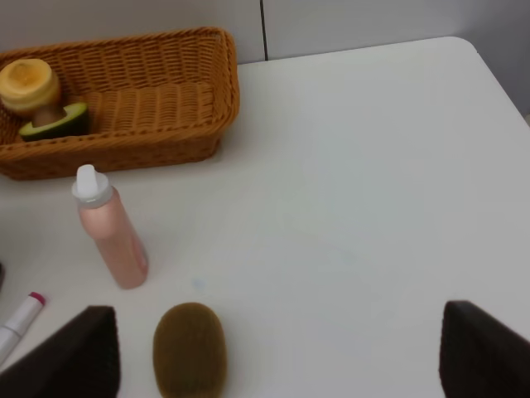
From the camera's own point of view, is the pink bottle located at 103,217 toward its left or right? Left.
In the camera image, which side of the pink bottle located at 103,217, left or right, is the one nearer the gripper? Right.
